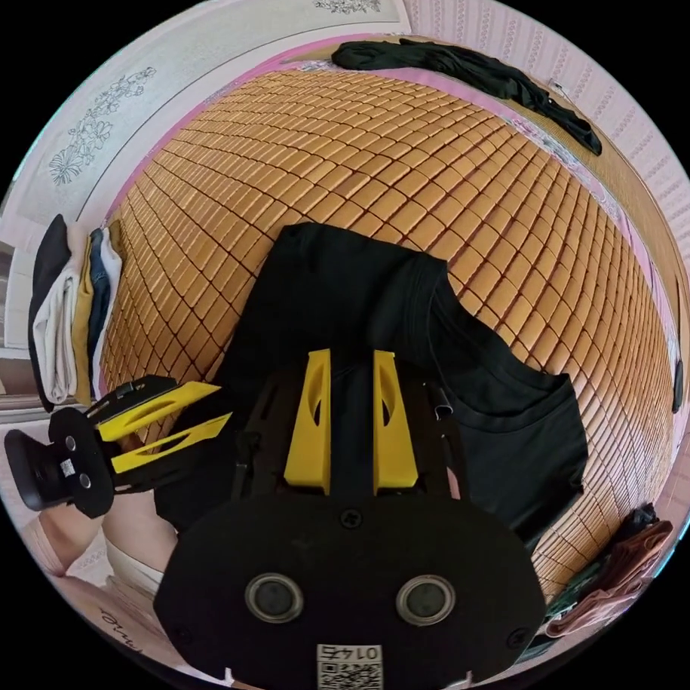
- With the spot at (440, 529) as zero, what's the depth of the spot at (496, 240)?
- about 0.162 m
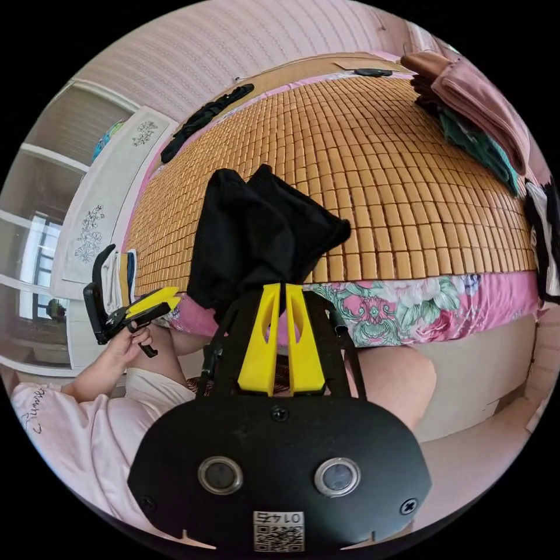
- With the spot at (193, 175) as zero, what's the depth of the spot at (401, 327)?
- about -0.326 m
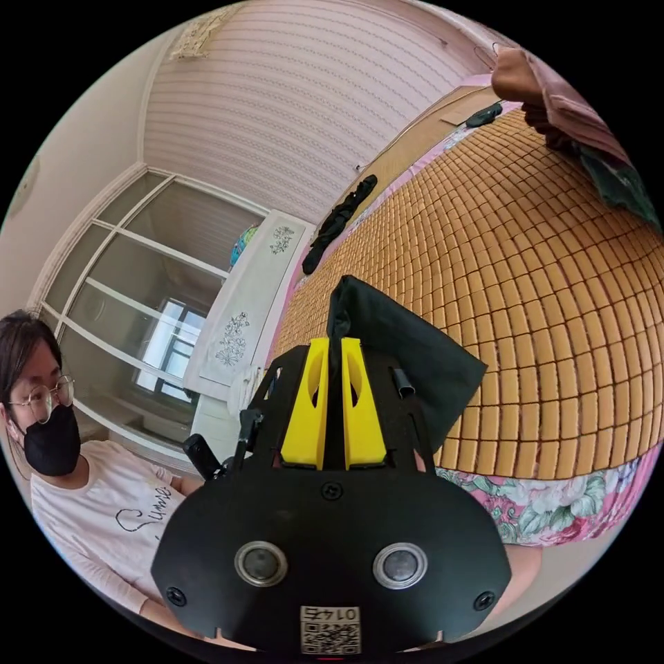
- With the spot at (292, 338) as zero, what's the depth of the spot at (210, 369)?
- about 0.228 m
